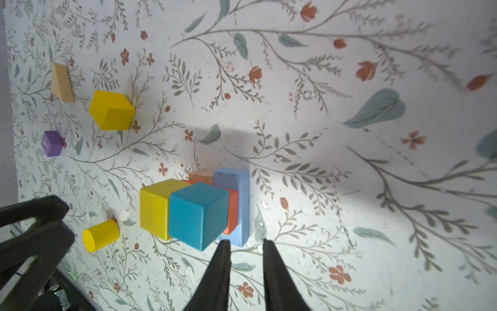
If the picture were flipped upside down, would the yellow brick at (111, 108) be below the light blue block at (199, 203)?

yes

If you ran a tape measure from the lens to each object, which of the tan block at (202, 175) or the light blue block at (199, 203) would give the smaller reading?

the light blue block

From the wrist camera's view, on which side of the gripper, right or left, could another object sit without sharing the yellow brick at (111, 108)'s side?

right

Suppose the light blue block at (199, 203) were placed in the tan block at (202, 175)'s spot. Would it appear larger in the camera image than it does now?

no

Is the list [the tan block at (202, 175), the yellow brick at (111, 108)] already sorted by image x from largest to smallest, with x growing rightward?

yes

